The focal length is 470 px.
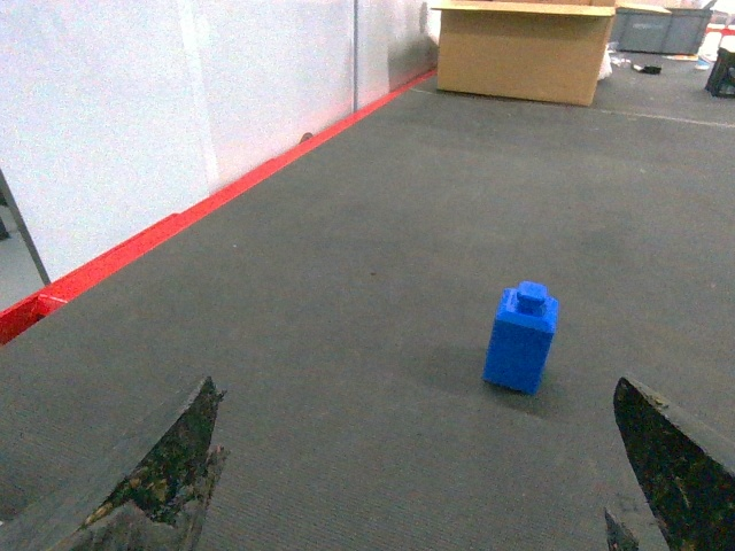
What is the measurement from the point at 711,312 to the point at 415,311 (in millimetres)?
326

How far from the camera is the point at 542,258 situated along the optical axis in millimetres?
586

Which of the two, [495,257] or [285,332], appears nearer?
[285,332]

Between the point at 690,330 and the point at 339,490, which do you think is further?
the point at 690,330

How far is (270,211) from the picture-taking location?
686 millimetres

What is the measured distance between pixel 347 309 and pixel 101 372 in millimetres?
233

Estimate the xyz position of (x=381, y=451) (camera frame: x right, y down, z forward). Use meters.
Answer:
(0.008, 0.124, 0.346)

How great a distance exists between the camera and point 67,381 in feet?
1.311

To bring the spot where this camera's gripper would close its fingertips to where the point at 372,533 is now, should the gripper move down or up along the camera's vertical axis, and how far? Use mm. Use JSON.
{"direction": "down", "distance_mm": 136}

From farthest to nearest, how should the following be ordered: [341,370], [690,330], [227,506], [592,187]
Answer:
[592,187]
[690,330]
[341,370]
[227,506]

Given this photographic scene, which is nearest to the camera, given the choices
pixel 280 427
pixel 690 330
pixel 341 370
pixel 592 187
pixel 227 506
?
pixel 227 506

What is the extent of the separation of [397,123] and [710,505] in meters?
1.126

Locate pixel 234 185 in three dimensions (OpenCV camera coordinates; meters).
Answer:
(-0.229, -0.171, 0.777)

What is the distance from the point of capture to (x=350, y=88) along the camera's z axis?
45.68 inches

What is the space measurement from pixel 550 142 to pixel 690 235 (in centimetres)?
44.0

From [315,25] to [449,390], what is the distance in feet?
2.819

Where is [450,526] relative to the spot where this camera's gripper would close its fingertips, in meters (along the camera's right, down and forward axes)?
(0.043, 0.134, 0.200)

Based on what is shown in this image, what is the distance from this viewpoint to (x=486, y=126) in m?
1.111

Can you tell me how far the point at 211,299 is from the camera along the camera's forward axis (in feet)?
1.649

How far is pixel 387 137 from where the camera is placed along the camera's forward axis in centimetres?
102.1

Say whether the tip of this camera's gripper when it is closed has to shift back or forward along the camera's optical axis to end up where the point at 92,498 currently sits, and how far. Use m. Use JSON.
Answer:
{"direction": "back", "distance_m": 0.031}

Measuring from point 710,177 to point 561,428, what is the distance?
0.775 metres

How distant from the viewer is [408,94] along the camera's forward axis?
1.391m

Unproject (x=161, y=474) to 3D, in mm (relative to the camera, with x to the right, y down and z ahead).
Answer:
(-35, 31, 76)

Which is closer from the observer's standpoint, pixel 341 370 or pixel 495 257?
pixel 341 370

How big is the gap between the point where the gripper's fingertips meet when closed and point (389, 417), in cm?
28.5

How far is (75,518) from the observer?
0.067m
